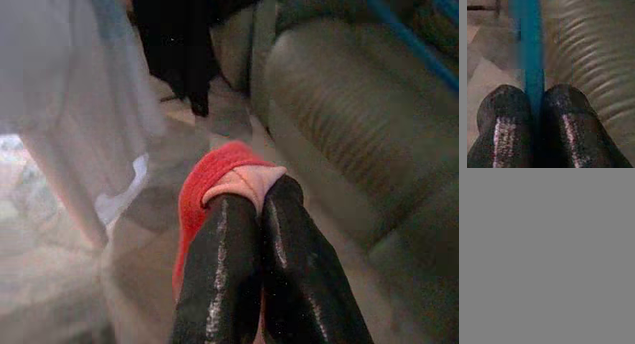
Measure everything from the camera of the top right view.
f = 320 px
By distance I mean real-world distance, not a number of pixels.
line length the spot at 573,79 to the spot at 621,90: 7.3 cm
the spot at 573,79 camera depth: 49.7 cm
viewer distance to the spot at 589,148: 6.7 cm
